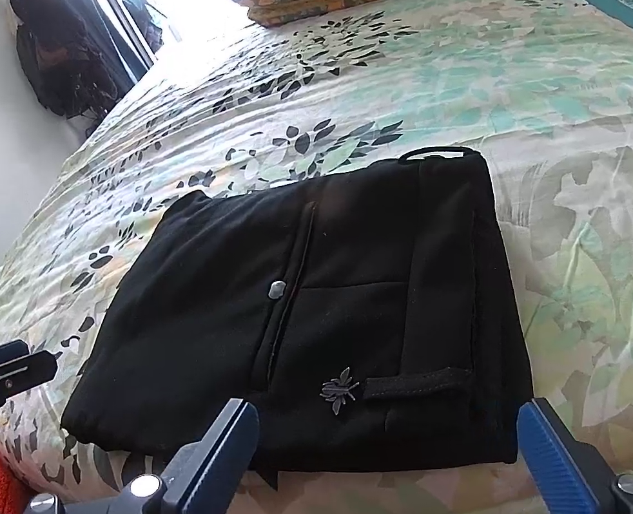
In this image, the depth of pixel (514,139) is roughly 32 cm.
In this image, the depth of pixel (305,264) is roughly 23 cm.
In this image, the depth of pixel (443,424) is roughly 14 cm.
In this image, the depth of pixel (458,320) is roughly 17 cm.
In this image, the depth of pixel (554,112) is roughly 33 cm.
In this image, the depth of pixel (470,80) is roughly 44 cm.
